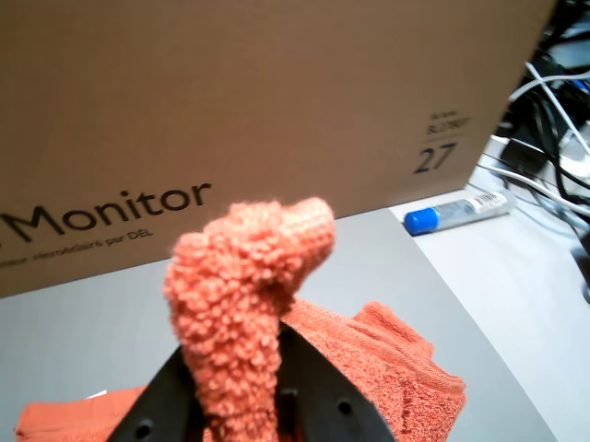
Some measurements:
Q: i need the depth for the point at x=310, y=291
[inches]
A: 12.8in
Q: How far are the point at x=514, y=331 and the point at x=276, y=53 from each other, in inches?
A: 12.2in
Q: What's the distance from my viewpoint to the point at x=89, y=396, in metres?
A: 0.273m
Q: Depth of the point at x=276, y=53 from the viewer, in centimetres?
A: 22.4cm
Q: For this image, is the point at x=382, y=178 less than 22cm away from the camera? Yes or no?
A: No
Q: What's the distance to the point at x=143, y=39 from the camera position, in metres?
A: 0.196m
